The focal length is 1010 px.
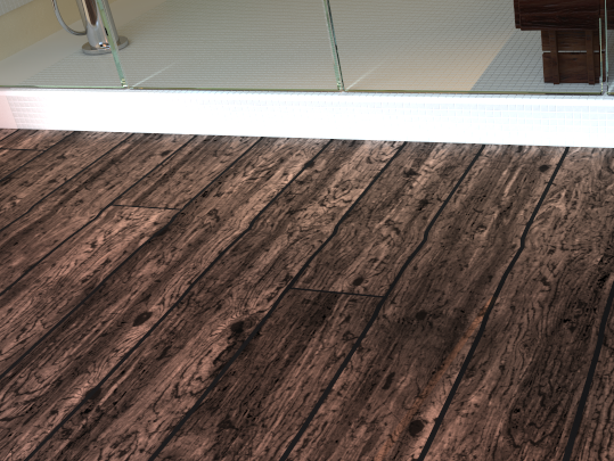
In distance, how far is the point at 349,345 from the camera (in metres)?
1.86

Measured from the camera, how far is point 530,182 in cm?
232

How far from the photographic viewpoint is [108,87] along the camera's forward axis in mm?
2983

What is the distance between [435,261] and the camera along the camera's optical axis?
207 cm

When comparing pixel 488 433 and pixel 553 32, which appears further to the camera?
pixel 553 32

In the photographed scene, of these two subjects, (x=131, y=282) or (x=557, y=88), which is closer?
(x=131, y=282)

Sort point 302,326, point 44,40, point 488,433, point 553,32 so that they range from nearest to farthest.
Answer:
1. point 488,433
2. point 302,326
3. point 553,32
4. point 44,40

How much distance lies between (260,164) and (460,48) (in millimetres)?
603

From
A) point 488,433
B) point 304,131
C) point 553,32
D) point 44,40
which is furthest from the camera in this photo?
point 44,40

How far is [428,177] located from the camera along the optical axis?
2434 mm

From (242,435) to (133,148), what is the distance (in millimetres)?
1389

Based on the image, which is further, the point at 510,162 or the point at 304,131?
the point at 304,131

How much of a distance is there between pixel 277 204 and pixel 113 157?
65 cm

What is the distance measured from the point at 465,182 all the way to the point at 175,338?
812 millimetres

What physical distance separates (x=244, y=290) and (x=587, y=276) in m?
0.69

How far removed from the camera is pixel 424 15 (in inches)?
96.8

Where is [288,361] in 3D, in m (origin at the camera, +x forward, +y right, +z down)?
(1.85, -0.03, 0.24)

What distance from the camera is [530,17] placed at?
235 centimetres

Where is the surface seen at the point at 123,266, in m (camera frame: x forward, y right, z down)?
(2.27, -0.41, 0.08)

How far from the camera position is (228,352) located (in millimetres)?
1903

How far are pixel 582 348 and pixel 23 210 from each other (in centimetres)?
152

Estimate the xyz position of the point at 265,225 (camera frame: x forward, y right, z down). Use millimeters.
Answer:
(2336, -94, -11)

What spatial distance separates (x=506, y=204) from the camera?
225 cm
